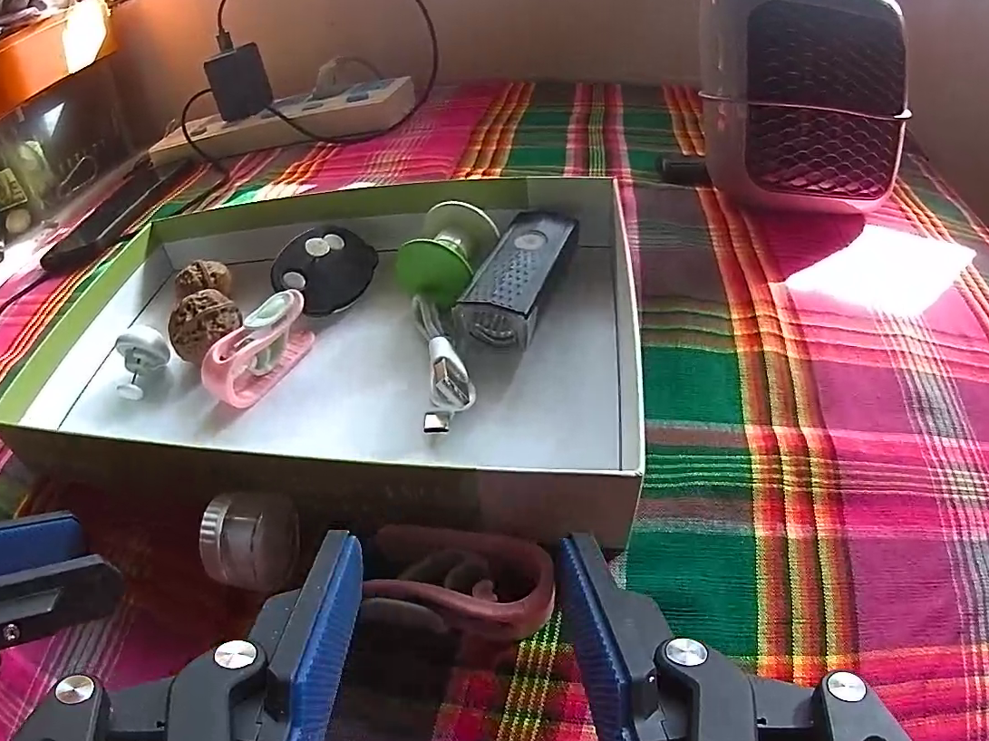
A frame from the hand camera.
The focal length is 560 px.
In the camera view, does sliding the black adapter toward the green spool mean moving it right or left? right
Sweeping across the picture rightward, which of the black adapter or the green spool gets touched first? the black adapter
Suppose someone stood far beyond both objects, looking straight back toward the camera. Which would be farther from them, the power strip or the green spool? the green spool
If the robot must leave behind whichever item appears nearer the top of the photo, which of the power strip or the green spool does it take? the green spool
